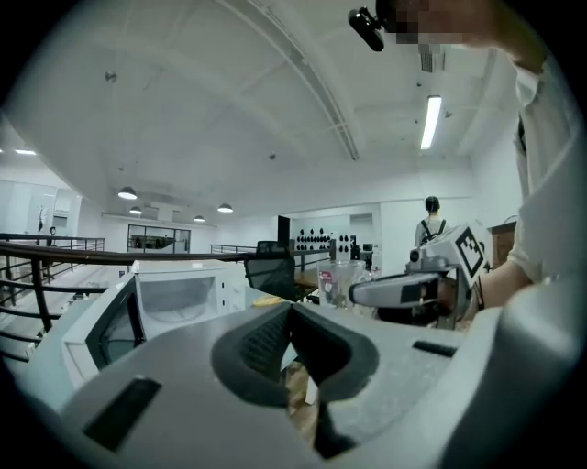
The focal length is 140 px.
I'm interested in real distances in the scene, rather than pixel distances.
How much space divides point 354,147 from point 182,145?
414.5cm

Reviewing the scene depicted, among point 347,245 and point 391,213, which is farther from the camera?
point 347,245

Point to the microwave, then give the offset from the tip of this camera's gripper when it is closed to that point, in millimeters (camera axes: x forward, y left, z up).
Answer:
(175, 297), offset (416, 588, -263)

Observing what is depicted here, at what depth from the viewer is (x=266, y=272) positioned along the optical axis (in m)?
1.166

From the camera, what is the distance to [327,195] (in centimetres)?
359.3

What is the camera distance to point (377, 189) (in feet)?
9.591

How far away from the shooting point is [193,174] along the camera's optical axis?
3821 millimetres

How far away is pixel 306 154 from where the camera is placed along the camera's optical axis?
3.298 metres

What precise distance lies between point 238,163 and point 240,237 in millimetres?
2998

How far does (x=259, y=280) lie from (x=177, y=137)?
3746 mm

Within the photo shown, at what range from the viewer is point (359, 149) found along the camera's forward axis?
9.160ft

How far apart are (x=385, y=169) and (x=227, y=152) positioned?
400.9 centimetres

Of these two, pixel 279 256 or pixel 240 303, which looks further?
pixel 279 256

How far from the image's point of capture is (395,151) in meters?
2.617

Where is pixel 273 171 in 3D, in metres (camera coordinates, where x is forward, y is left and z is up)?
(4.269, 0.624, 2.033)

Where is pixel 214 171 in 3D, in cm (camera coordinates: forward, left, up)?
(385.2, 251.3, 198.7)

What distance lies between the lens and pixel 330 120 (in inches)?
79.87

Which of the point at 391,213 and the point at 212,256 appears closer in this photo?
the point at 212,256

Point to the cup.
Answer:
[339, 281]
